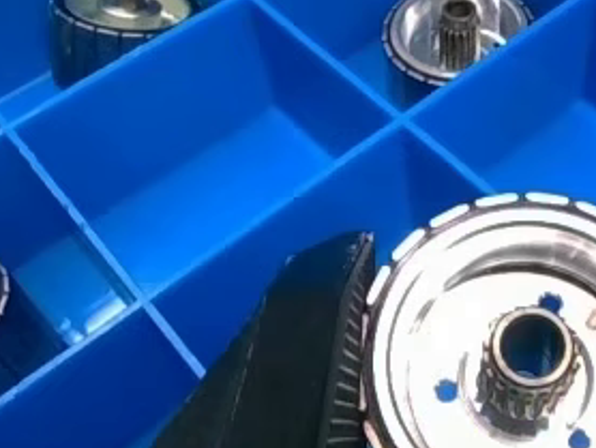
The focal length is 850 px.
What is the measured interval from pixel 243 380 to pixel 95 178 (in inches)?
4.56

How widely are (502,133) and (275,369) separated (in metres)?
0.117

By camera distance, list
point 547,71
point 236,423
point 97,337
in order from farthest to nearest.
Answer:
point 547,71 > point 97,337 > point 236,423

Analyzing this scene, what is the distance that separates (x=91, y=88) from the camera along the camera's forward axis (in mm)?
168

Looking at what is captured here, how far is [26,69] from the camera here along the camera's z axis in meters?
0.206

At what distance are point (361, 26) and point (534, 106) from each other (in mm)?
47

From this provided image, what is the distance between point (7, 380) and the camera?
6.15 inches

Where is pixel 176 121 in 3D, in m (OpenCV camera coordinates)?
(-0.025, -0.022, 0.186)

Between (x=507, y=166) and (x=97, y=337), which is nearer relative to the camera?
(x=97, y=337)

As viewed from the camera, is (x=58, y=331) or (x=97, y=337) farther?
(x=58, y=331)

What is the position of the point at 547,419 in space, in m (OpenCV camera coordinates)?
(0.025, 0.019, 0.083)

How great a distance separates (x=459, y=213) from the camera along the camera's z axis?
9.4 cm

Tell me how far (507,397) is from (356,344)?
1.5 cm

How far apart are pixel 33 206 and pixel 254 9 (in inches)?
2.32

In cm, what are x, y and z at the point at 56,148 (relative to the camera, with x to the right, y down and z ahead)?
(-4.6, -1.5, 17.2)

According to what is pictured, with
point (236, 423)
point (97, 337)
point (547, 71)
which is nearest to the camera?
point (236, 423)

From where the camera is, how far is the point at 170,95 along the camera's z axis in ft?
0.592

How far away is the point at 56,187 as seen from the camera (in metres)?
0.161

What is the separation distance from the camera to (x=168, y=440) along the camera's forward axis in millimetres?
71

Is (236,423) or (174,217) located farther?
(174,217)

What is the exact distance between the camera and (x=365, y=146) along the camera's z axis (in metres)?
0.151

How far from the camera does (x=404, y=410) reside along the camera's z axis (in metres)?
0.085

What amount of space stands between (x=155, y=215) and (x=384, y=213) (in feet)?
0.175
